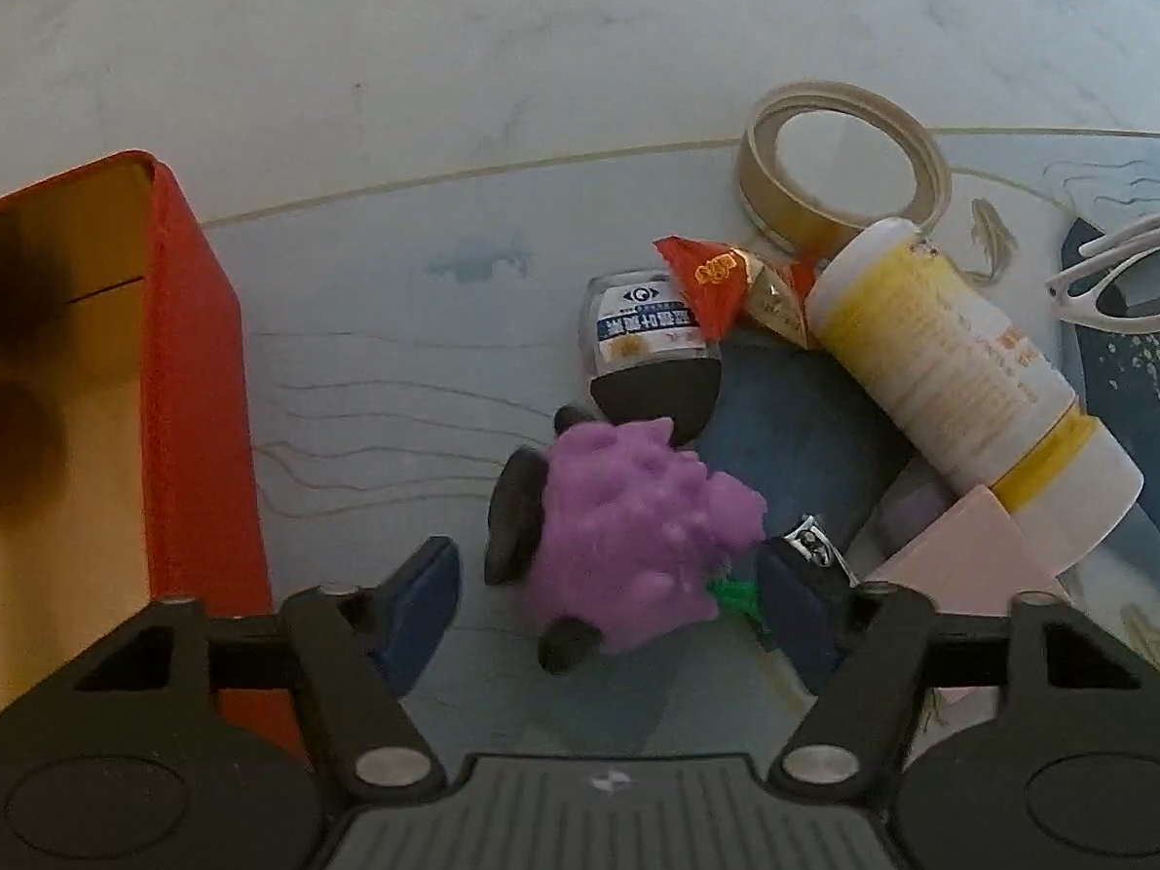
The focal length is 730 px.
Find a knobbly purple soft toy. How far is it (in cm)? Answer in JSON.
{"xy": [617, 526], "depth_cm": 13.9}
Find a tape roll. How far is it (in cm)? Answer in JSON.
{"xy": [812, 231], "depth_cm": 22.4}
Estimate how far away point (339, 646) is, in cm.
8.5
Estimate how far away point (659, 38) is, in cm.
29.4
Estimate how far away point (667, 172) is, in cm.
25.2
